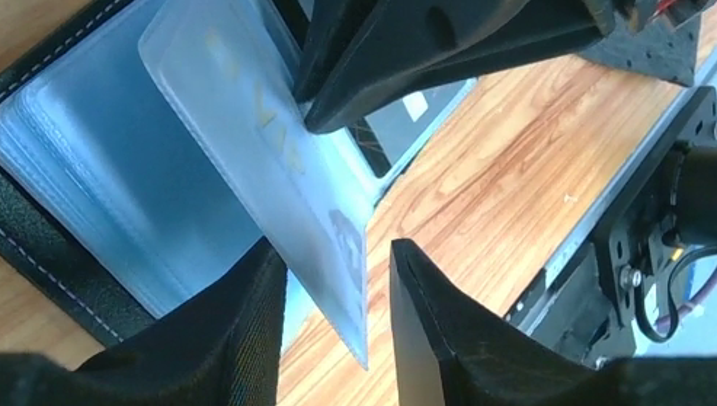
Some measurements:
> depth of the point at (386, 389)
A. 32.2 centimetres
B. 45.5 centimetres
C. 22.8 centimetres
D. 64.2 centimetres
C
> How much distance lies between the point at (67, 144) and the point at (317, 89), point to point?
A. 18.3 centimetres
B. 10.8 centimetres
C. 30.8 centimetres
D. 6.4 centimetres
D
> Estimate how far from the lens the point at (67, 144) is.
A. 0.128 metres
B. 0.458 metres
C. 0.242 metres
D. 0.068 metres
A
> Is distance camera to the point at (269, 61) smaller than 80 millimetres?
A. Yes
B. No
B
